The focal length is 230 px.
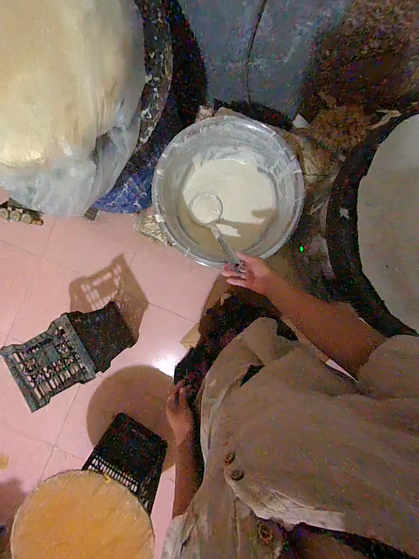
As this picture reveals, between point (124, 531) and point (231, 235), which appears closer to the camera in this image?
point (231, 235)

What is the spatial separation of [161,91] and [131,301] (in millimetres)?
1041

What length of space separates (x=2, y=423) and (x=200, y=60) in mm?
2085

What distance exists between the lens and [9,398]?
142.2 centimetres

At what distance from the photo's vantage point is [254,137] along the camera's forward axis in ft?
2.23

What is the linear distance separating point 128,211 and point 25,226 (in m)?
0.79

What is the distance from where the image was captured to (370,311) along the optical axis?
461mm

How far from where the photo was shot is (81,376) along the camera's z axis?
3.066ft

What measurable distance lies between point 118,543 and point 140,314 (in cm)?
91.0

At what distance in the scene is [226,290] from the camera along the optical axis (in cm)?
128.1

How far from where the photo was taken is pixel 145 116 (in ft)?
1.89

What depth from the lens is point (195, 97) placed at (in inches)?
32.19

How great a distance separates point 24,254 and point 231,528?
1.70 metres

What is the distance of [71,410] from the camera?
57.49 inches

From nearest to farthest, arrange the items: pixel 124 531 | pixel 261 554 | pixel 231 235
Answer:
1. pixel 261 554
2. pixel 231 235
3. pixel 124 531

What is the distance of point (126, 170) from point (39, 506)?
124.5cm

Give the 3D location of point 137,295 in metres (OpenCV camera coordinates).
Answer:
(-0.427, 0.096, 1.378)

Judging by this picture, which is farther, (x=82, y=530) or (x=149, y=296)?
(x=149, y=296)

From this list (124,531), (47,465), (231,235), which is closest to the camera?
(231,235)

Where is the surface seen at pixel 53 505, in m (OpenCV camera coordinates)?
(-0.578, 0.836, 0.867)

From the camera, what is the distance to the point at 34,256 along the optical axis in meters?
1.41

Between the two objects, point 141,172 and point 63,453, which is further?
point 63,453

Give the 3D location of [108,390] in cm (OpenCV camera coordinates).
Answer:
(-58.5, 64.6, 135.4)
